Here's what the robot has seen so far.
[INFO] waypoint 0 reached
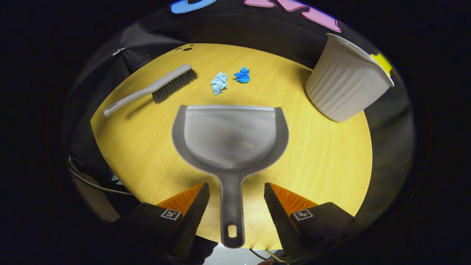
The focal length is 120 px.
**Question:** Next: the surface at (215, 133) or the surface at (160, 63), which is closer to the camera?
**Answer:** the surface at (215, 133)

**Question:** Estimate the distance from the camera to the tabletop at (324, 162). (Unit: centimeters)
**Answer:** around 20.5 centimeters

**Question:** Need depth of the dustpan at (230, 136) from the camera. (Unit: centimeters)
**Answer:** around 21.6 centimeters

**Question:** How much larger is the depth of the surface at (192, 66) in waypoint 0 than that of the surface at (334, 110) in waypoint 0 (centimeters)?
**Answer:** around 11.2 centimeters

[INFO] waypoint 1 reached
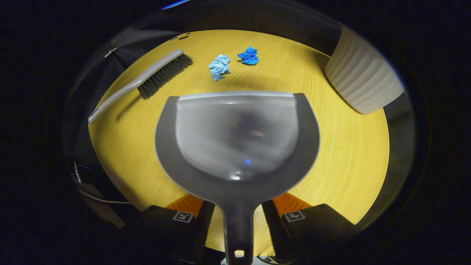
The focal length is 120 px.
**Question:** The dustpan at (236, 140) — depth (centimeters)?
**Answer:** around 15.7 centimeters

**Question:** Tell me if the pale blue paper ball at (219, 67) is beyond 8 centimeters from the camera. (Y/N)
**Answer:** Y

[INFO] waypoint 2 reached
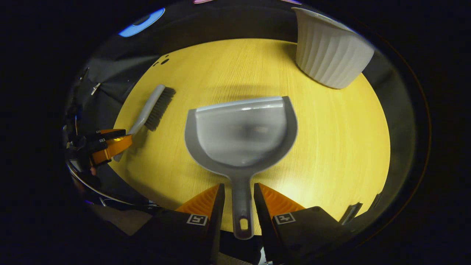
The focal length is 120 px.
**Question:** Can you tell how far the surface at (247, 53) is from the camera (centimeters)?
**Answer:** around 27.9 centimeters

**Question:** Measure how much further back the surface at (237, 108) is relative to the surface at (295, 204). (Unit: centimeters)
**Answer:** around 12.1 centimeters

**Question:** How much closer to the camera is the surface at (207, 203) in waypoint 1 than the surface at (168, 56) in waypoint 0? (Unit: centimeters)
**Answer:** 30.1 centimeters

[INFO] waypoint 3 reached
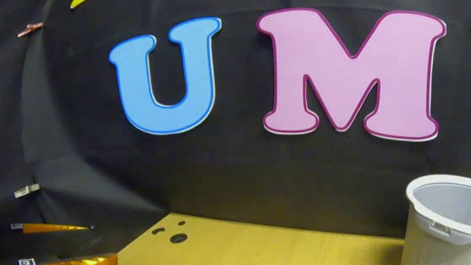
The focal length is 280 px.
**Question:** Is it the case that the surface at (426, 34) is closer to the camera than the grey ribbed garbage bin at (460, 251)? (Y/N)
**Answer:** N

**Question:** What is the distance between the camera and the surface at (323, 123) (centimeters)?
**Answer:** around 51.7 centimeters

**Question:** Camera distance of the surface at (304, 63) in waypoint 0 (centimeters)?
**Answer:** around 35.9 centimeters

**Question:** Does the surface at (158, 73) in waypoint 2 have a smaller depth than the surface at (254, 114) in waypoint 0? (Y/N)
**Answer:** N

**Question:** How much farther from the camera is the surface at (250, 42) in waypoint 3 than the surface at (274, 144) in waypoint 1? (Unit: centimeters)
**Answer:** 37.3 centimeters

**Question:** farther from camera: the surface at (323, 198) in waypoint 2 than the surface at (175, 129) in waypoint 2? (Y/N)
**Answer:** N

